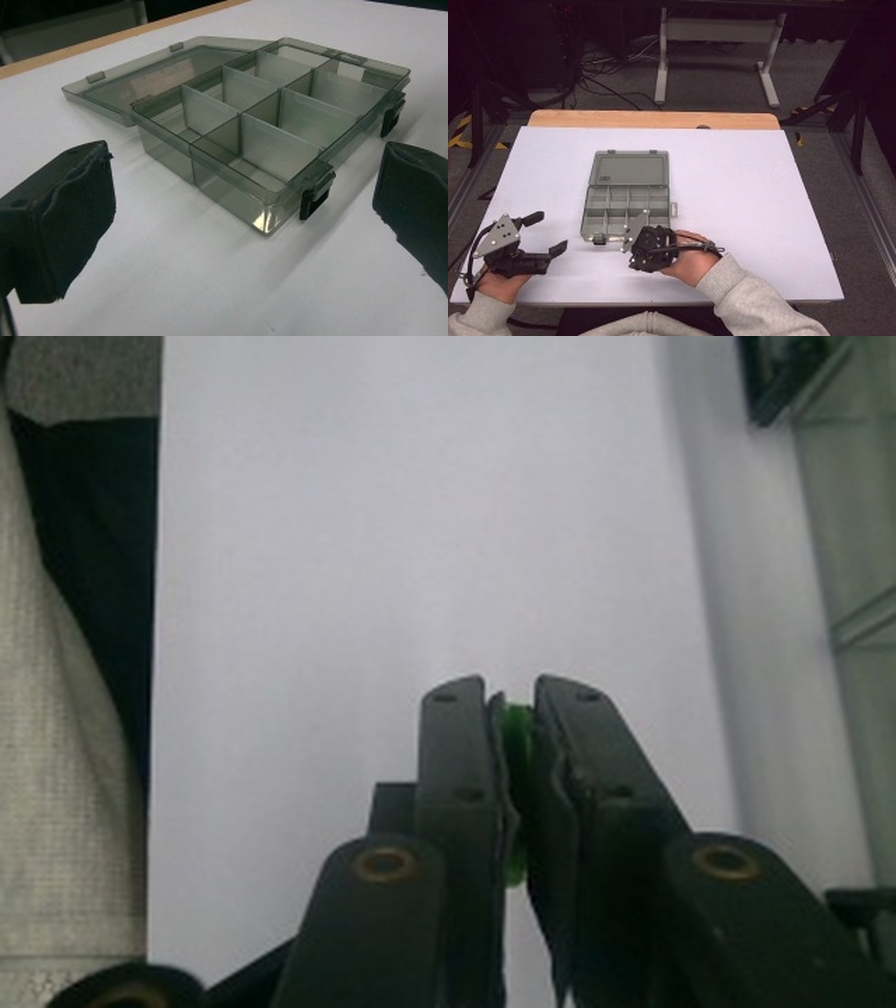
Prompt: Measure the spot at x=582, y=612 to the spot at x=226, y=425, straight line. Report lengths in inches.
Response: 3.3

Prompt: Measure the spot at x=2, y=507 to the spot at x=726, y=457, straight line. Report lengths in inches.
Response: 6.5

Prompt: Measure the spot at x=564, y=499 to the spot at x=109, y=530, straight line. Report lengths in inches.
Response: 5.9

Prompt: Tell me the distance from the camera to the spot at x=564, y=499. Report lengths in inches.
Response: 6.2

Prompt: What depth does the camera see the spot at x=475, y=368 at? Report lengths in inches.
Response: 6.5

